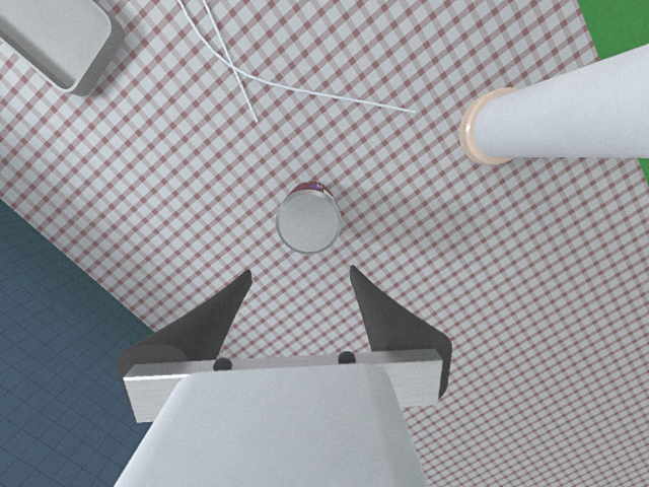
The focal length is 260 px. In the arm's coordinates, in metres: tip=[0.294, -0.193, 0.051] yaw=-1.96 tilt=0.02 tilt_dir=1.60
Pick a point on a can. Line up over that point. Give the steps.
Can: at (308, 218)
Where the gripper would land: (307, 228)
Gap right in the picture ~ 0.001 m
Gap up in the picture ~ 0.010 m
Picture right, in the arm's axes = (cos(yaw), sin(yaw)) = (cos(-1.96), sin(-1.96)) = (-0.379, -0.925)
Picture up, in the arm's axes = (-sin(yaw), cos(yaw)) = (0.925, -0.379)
Move = gap right * picture right + gap up * picture up = 0.001 * (-0.379, -0.925) + 0.010 * (0.925, -0.379) = (0.009, -0.005) m
New position = tip + move = (0.294, -0.193) + (0.009, -0.005) = (0.303, -0.198) m
Distance to move = sqrt(0.009**2 + (-0.005)**2) = 0.010 m
Already lined up (within 0.02 m)? 0.010 < 0.02, so yes
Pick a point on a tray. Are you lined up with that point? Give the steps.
Tray: at (62, 40)
Where the gripper would land: (307, 228)
Gap right in the picture ~ -0.281 m
Gap up in the picture ~ 0.206 m
Picture right, in the arm's axes = (cos(yaw), sin(yaw)) = (cos(-1.96), sin(-1.96)) = (-0.379, -0.925)
Picture up, in the arm's axes = (-sin(yaw), cos(yaw)) = (0.925, -0.379)
Move = gap right * picture right + gap up * picture up = -0.281 * (-0.379, -0.925) + 0.206 * (0.925, -0.379) = (0.297, 0.182) m
New position = tip + move = (0.294, -0.193) + (0.297, 0.182) = (0.591, -0.011) m
Distance to move = sqrt(0.297**2 + 0.182**2) = 0.348 m
Lined up (within 0.02 m)? 0.348 >= 0.02, so no
